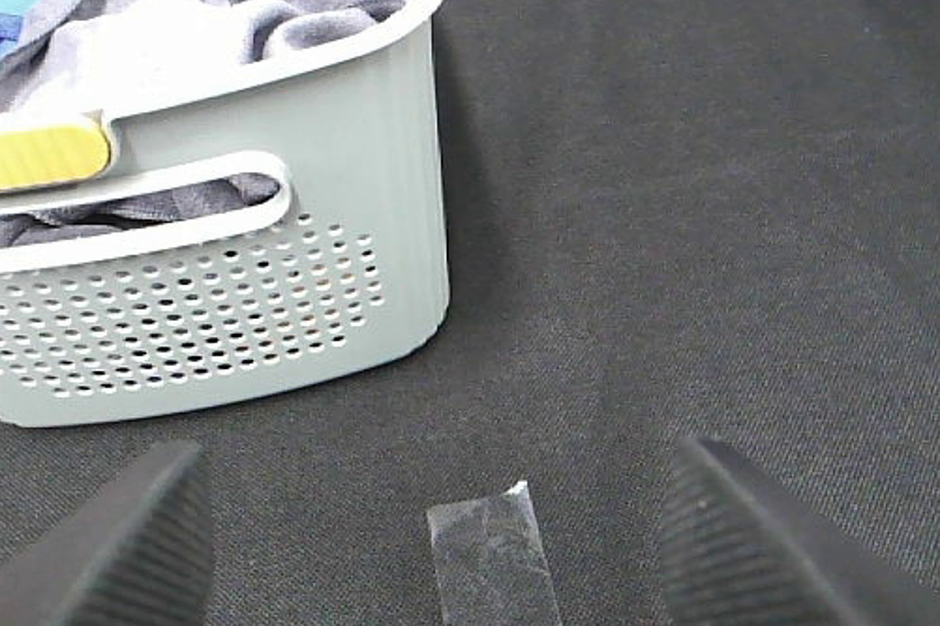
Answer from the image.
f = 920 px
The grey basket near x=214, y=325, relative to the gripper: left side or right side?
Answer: left
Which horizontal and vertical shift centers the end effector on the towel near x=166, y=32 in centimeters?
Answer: 11.9 cm to the left and 1.9 cm up
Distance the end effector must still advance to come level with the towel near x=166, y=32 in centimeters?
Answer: about 34.0 cm
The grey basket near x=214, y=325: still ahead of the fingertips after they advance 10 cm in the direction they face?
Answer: yes
